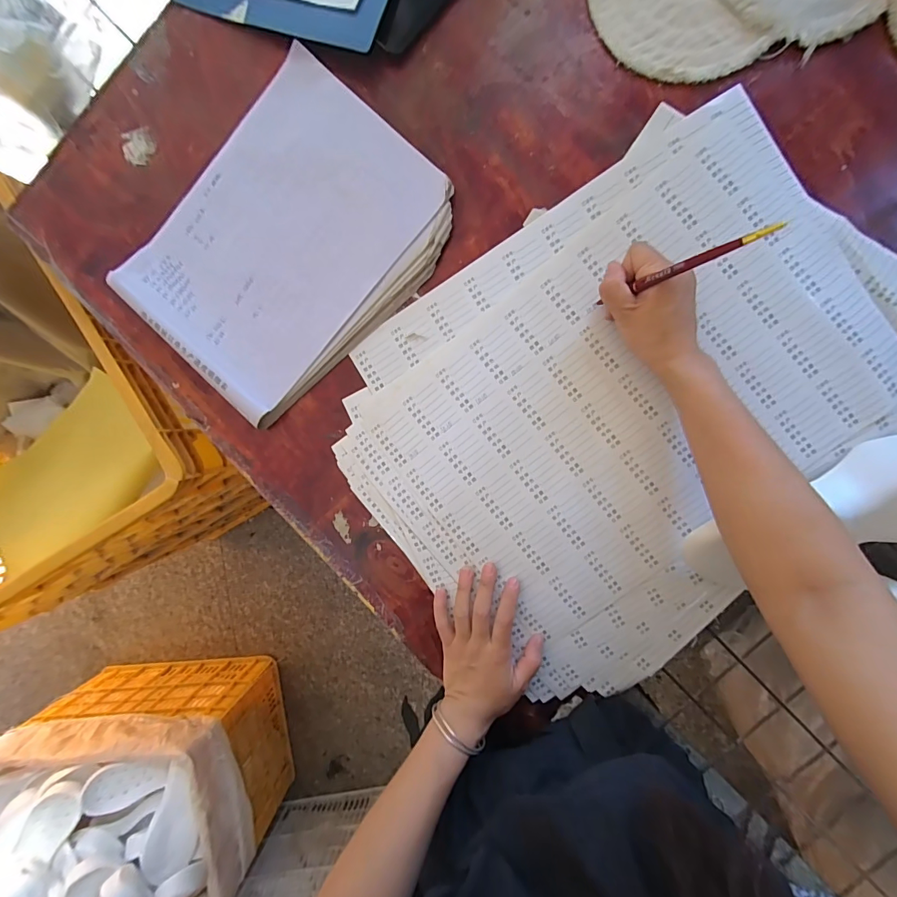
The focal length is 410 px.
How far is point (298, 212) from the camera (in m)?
0.39
